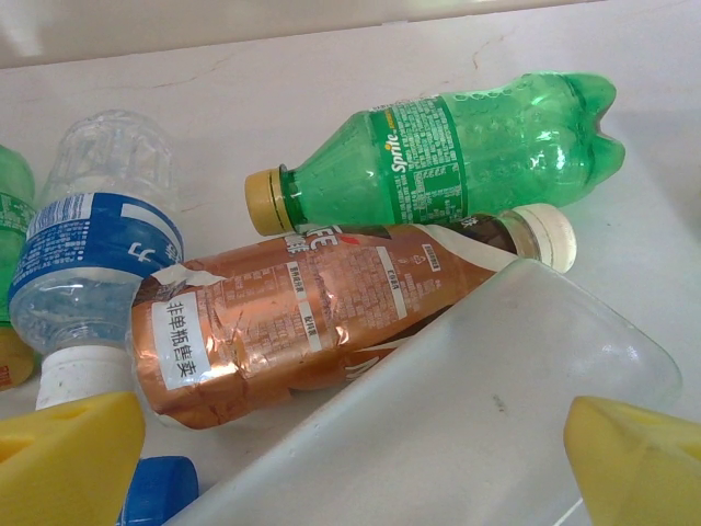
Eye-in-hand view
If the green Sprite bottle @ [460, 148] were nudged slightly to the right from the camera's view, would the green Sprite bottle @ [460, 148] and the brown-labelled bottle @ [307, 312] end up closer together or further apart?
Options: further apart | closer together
further apart
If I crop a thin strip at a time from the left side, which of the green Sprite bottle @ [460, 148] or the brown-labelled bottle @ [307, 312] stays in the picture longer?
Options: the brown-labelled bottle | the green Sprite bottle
the green Sprite bottle
